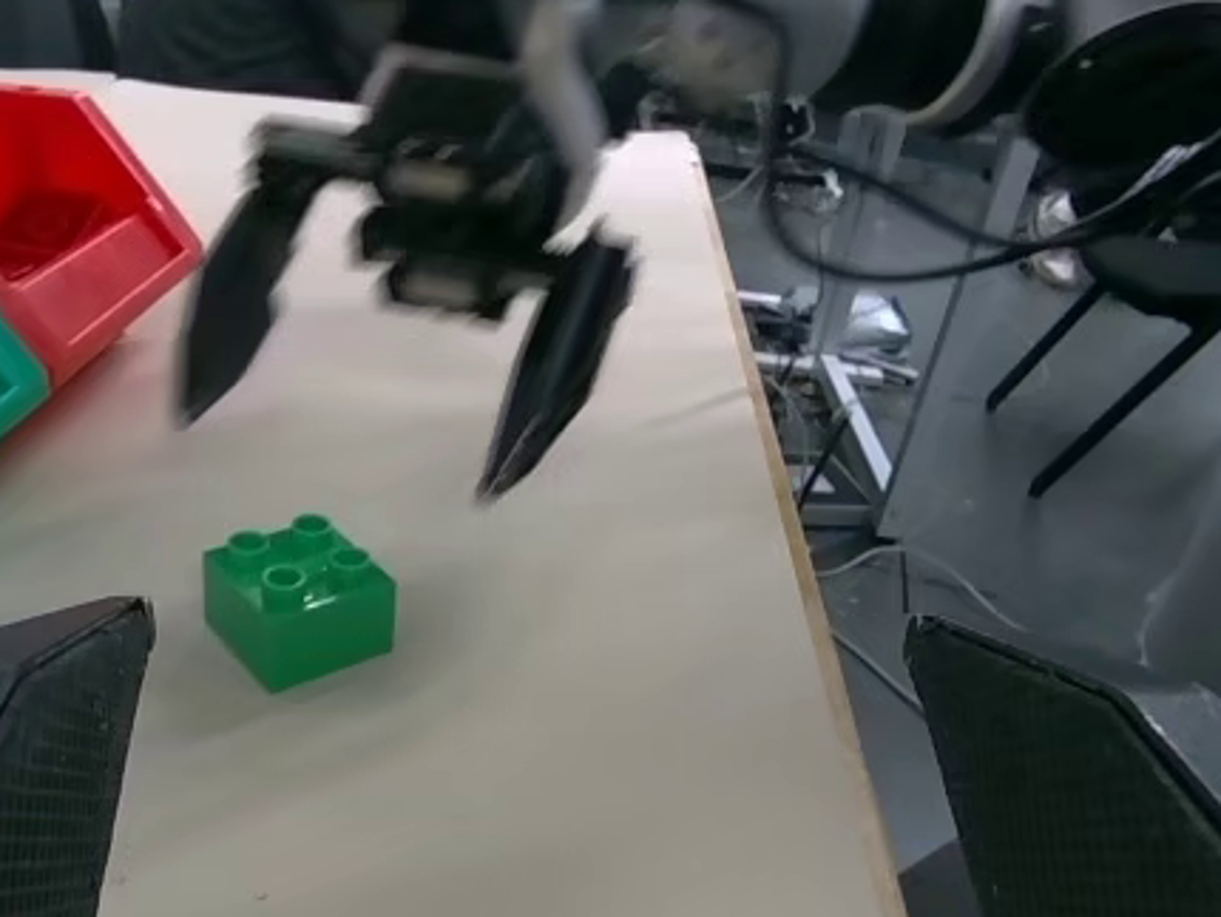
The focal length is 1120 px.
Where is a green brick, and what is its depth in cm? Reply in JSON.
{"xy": [296, 597], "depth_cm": 23.3}
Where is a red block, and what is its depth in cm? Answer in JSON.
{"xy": [18, 171], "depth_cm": 39.9}
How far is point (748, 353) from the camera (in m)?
0.432
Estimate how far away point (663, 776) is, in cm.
23.2
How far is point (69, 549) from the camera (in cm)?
28.2
